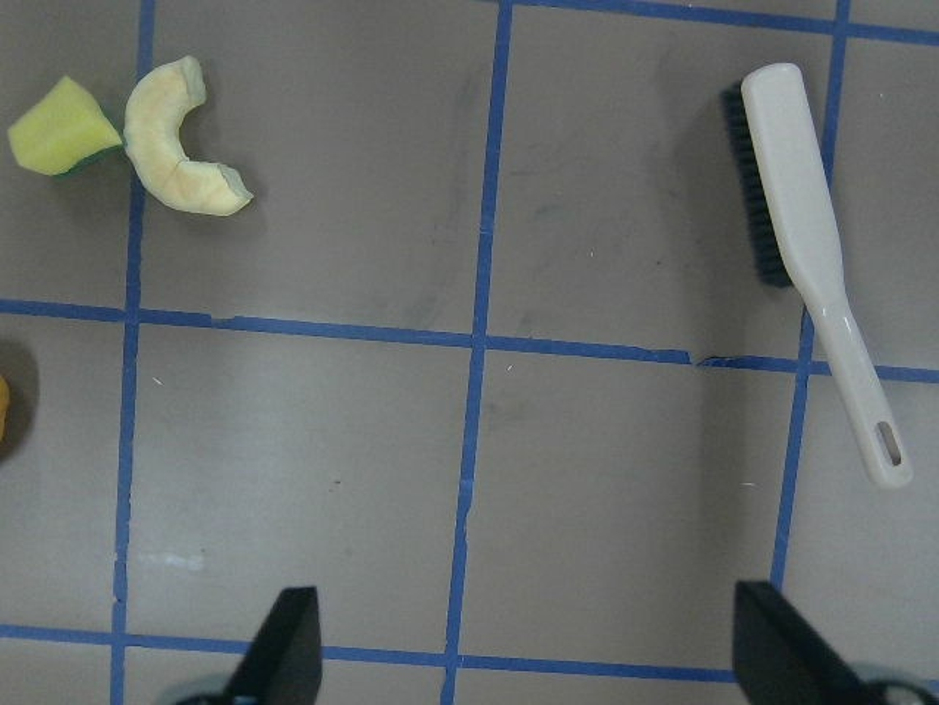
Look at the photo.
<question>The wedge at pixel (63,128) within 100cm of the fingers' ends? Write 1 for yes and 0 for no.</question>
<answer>1</answer>
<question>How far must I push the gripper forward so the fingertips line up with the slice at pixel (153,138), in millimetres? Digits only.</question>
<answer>302</answer>
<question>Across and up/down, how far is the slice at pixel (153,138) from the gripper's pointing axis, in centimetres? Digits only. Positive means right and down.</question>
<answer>-22.3, -17.1</answer>
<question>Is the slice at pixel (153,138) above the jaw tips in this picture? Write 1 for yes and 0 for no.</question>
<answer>1</answer>
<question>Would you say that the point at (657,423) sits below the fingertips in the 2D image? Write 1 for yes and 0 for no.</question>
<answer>0</answer>
